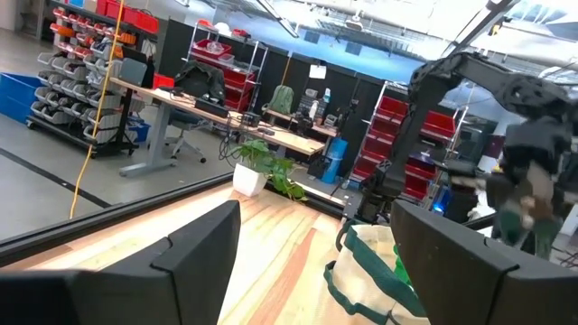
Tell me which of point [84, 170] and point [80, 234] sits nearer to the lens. point [80, 234]
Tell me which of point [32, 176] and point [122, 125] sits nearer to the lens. point [32, 176]
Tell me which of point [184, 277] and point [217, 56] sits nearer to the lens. point [184, 277]
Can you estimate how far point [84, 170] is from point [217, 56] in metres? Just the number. 2.47
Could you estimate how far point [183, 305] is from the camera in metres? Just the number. 0.06
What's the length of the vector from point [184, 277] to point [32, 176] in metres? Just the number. 2.80
